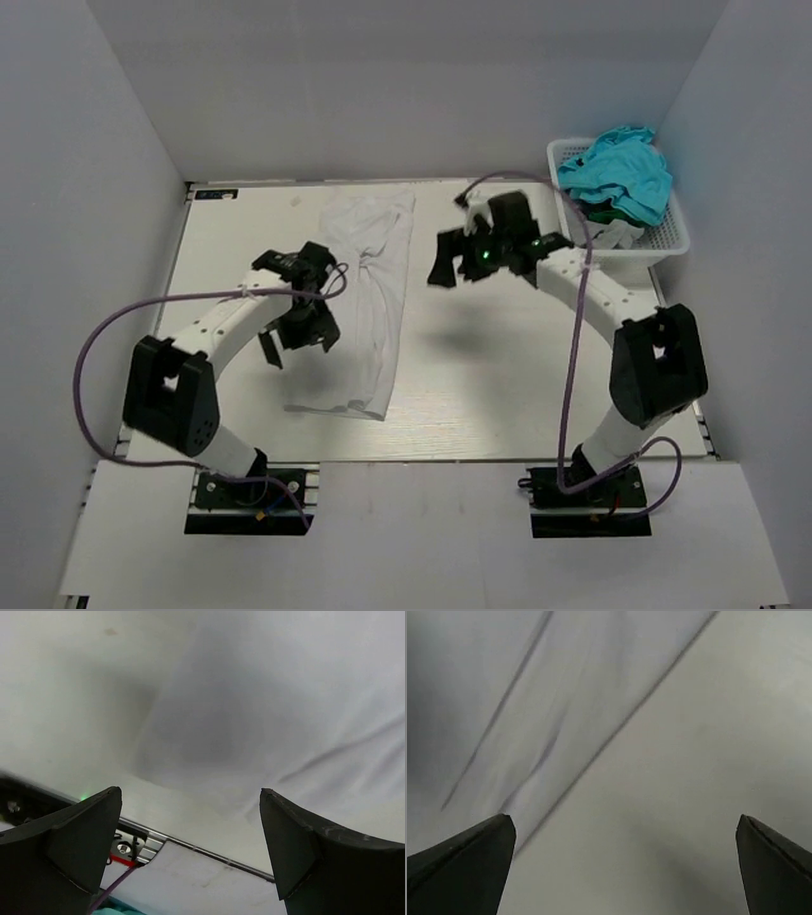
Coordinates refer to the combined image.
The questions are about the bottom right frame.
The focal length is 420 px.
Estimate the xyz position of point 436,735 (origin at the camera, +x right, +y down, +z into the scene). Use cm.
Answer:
(-15.9, -2.5, 39.7)

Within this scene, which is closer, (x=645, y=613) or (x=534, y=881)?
(x=645, y=613)

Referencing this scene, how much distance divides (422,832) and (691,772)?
0.888ft

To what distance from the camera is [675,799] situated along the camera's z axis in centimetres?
28.9

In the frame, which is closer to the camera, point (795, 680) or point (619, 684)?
point (795, 680)

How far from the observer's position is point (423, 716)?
15.94 inches

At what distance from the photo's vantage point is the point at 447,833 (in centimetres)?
39.1

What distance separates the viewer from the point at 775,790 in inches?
10.16

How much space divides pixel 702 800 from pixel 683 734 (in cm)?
4.7

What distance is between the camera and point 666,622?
292 mm

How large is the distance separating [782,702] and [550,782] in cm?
18.4

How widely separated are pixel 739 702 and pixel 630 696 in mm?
79

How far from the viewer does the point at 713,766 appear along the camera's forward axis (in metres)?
0.277

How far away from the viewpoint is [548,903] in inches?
13.34

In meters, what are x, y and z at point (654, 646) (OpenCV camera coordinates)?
(0.032, -0.082, 0.297)

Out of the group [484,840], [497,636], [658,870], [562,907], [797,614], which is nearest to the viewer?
[484,840]

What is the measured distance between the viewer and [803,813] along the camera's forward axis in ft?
0.820
